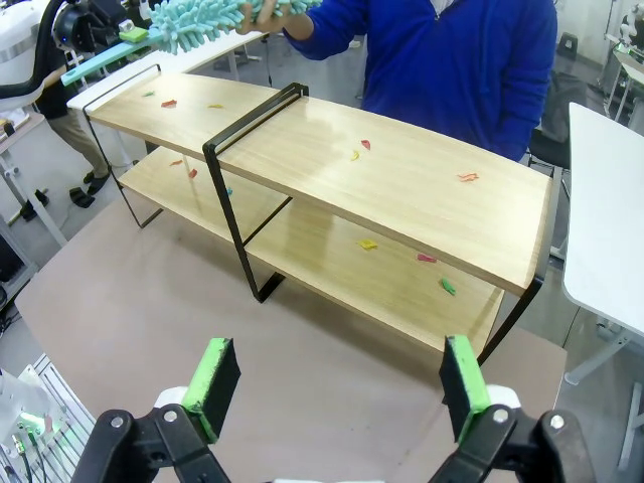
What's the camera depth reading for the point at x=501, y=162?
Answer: 44.9 centimetres.
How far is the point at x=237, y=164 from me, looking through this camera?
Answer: 45.7 centimetres.
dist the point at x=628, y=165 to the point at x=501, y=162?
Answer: 120.4 centimetres.
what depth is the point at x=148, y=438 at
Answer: 8.8 centimetres.
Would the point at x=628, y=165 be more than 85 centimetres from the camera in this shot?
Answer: Yes.
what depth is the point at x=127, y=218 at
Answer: 100.6 centimetres.
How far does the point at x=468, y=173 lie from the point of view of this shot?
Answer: 42.9 centimetres.
